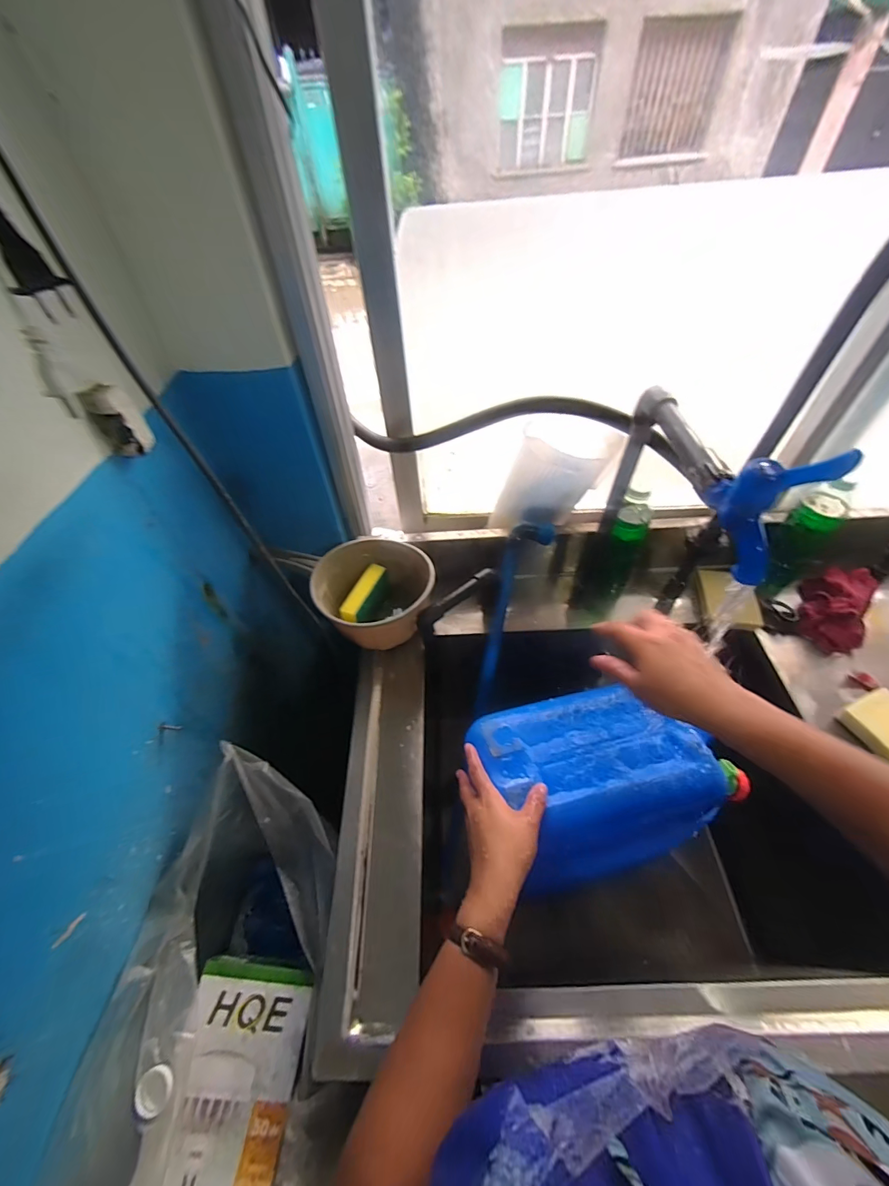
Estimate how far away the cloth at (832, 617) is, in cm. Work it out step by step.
Edge pixels: (837, 568), (837, 654)
Actual span ≈ 13.6 cm
Span in pixels = 654 − 568 = 86 px
Focal length ≈ 420 px
Distance = focal length × actual span ÷ span in pixels = 420 × 13.6 ÷ 86 = 66.4 cm
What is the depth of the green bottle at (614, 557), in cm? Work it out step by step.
Edge pixels: (648, 491), (571, 625)
Actual span ≈ 24.4 cm
Span in pixels = √((648 − 571)² + (625 − 491)²) = 155 px
Distance = focal length × actual span ÷ span in pixels = 420 × 24.4 ÷ 155 = 66.1 cm
